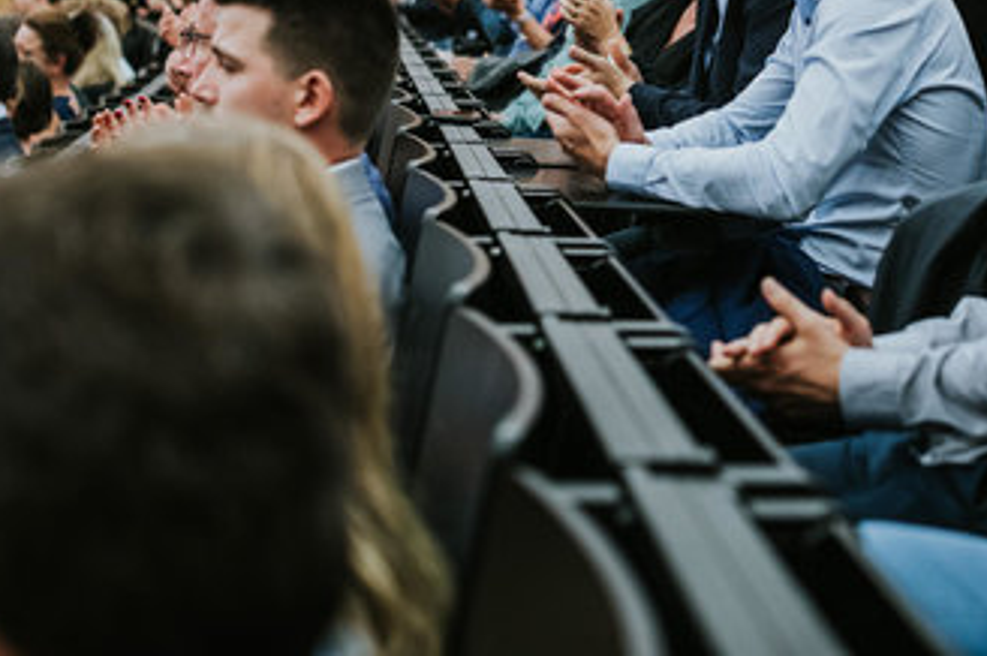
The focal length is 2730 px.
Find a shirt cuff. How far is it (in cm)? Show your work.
Location: (874, 386)
Opposite edges: (865, 425), (883, 350)
Size in pixels = √((883 − 865)² + (425 − 350)²) = 77 px
True size ≈ 7.9 cm
Depth = focal length × true size / size in pixels = 2730 × 7.9 / 77 = 280.1 cm
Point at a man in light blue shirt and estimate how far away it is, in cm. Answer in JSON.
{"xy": [823, 82], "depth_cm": 347.4}
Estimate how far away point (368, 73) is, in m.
3.125
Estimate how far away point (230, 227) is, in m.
1.782
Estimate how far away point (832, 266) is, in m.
3.585
